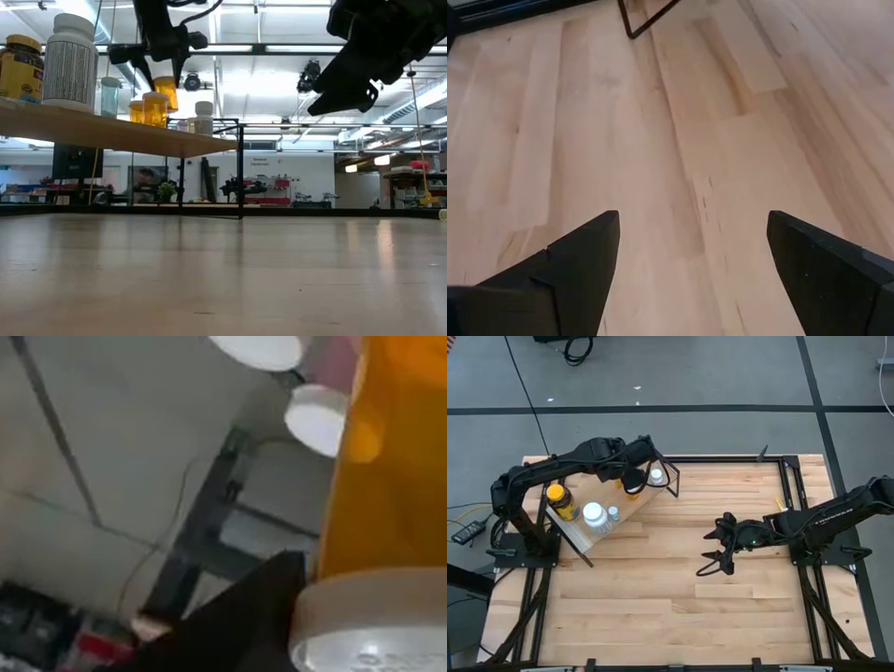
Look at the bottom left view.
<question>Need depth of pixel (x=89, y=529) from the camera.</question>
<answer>Maybe 14.4 ft.</answer>
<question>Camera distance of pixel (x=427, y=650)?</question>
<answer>It's about 0.3 ft away.</answer>
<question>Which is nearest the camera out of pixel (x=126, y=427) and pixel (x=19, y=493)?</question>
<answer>Looks like pixel (x=126, y=427).</answer>
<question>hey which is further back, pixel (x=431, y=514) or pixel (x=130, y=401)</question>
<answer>Pixel (x=130, y=401) is further.</answer>
